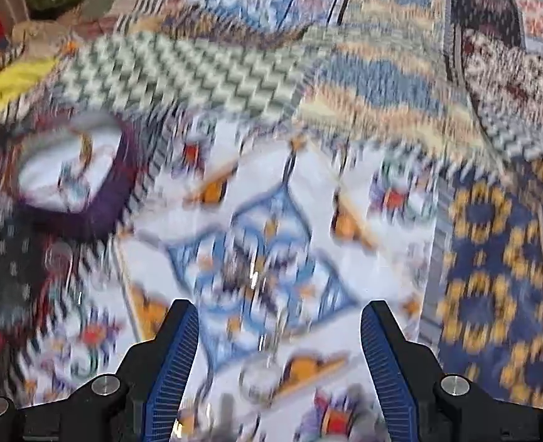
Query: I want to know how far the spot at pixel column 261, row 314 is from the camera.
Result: approx. 20.9 centimetres
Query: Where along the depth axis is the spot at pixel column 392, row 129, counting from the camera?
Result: approx. 26.1 centimetres
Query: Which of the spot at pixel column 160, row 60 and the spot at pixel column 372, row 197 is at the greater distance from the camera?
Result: the spot at pixel column 160, row 60
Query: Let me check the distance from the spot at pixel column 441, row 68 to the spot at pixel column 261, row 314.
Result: approx. 42.0 centimetres
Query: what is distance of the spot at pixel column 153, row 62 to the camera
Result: approx. 33.3 centimetres
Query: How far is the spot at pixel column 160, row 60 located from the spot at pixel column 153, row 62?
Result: approx. 0.8 centimetres
